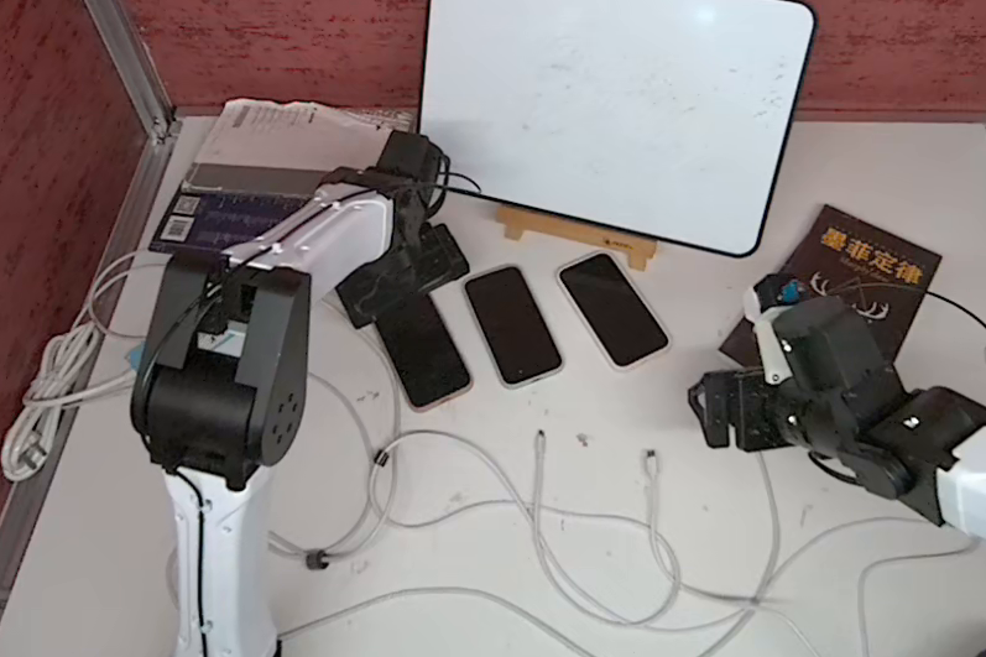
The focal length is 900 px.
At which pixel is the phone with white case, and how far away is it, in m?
(520, 345), 0.995 m
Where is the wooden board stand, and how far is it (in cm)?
(516, 220), 107.1 cm
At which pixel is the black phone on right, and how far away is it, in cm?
(621, 322), 101.3 cm
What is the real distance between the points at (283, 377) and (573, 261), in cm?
54.3
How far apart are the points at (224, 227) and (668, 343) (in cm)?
54.8
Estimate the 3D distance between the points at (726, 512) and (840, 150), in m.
0.550
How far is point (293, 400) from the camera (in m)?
0.583
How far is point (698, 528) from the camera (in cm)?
87.7
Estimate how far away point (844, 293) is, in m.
1.024
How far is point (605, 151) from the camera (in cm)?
99.7
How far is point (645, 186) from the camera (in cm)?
98.3
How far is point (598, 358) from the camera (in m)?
0.994
